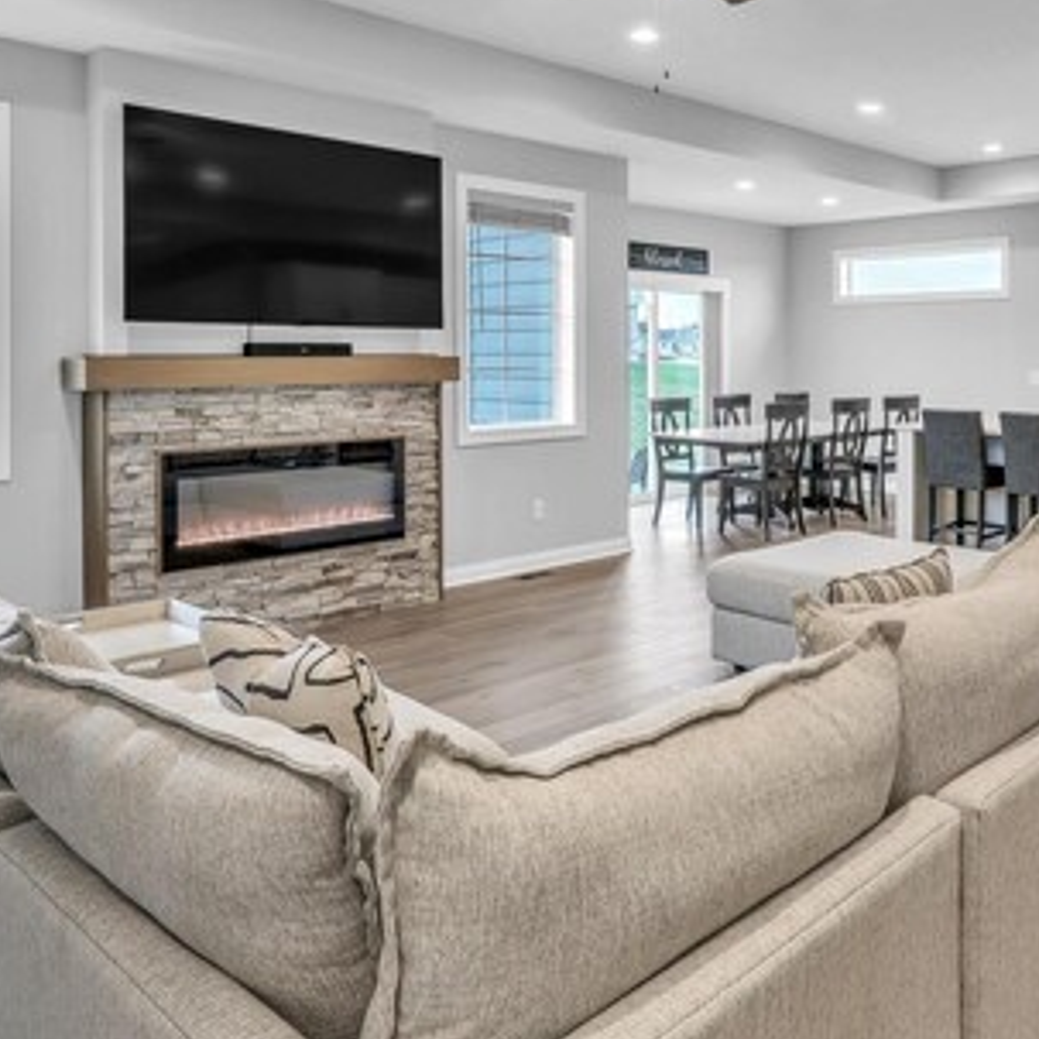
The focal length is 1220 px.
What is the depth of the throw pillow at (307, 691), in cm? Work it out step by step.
Opposite edges: (198, 638), (393, 724)
True size: about 28.1 cm
Size in the image = sqrt((393 - 198)^2 + (724 - 638)^2) = 213 px
Depth = focal length * true size / size in the image = 1220 * 28.1 / 213 = 160.9 cm
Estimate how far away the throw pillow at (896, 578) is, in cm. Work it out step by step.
Opposite edges: (823, 602), (952, 565)
True size: about 23.6 cm
Size in the image = sqrt((952 - 823)^2 + (602 - 565)^2) = 134 px
Depth = focal length * true size / size in the image = 1220 * 23.6 / 134 = 214.9 cm
